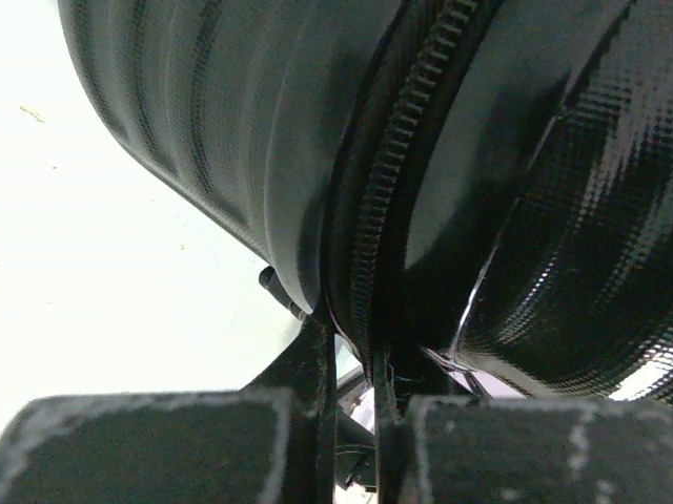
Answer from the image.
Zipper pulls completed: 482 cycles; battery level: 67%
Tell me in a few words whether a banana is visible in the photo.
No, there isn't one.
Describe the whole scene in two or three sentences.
A large black bag or case with a zipper and ribbed, textured panels fills much of the upper part of the view. Dark gripper fingers are at the bottom edge, close to the zipper. The surface on the left is plain and very pale, with a few small specks on it.
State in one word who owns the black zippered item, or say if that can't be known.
Unknown
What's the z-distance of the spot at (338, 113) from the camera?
8 cm
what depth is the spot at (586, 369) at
8 cm
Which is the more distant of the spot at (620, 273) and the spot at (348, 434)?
the spot at (348, 434)
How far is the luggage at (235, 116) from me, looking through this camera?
10 cm
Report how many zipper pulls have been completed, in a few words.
482 cycles
